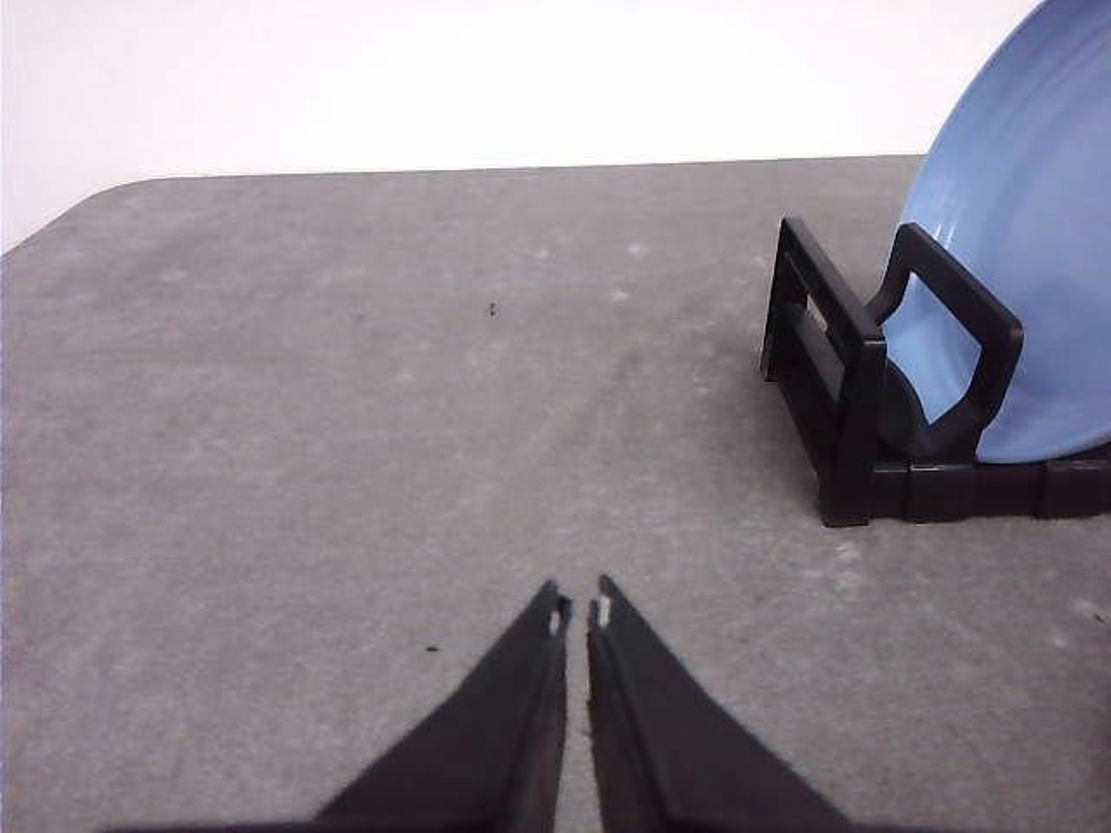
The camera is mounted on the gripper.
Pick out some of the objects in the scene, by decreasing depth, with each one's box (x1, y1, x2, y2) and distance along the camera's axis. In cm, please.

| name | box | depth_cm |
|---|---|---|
| blue plate | [884, 0, 1111, 463] | 35.6 |
| black dish rack | [760, 219, 1111, 526] | 28.3 |

